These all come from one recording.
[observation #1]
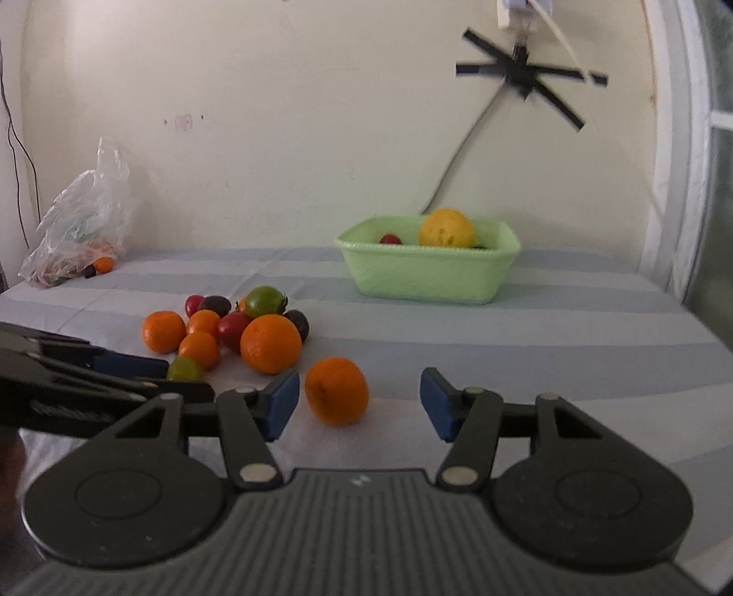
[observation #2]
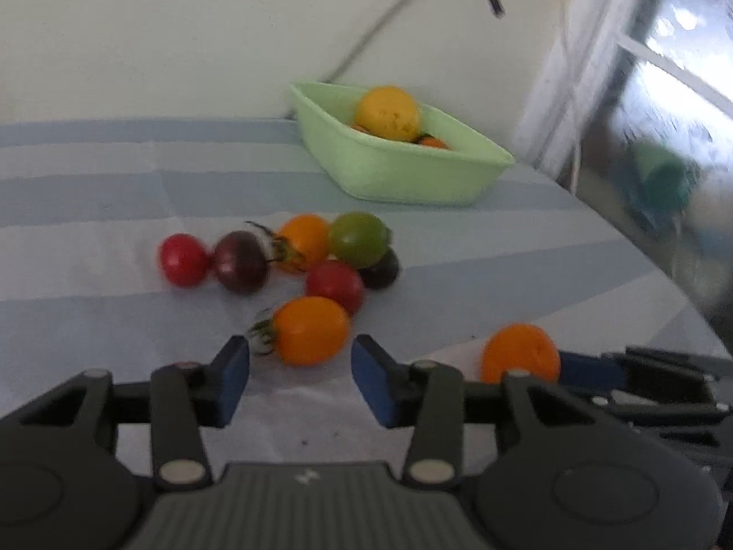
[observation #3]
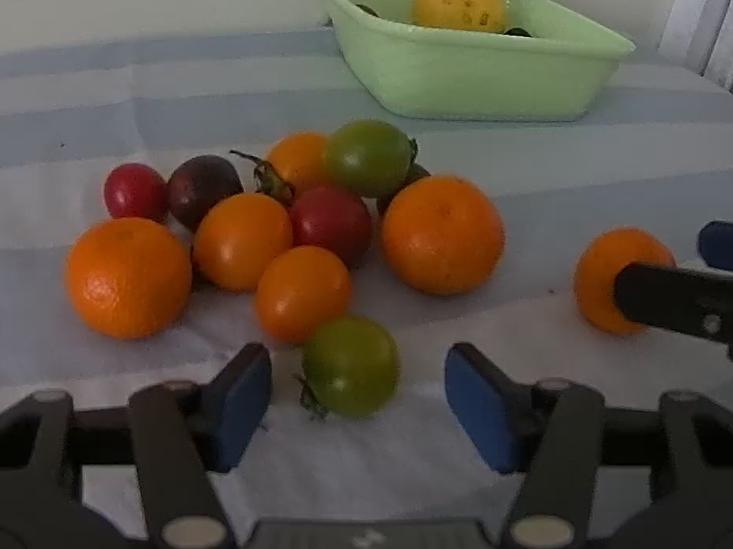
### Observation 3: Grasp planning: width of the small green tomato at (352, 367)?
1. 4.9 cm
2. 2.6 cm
2

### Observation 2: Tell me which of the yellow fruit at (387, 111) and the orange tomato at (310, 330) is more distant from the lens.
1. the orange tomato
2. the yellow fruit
2

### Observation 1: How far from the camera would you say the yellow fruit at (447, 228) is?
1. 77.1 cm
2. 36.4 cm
2

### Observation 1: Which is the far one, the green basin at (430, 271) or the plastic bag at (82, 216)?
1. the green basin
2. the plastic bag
2

